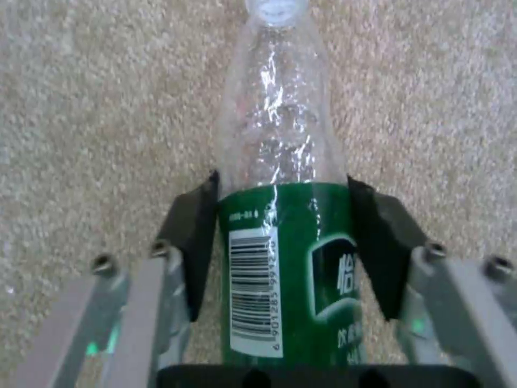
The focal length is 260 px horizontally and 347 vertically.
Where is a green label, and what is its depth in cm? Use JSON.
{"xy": [291, 306], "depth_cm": 9.5}
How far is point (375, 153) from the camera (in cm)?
16.5
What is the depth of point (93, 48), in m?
0.14
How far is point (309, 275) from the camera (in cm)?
9.7
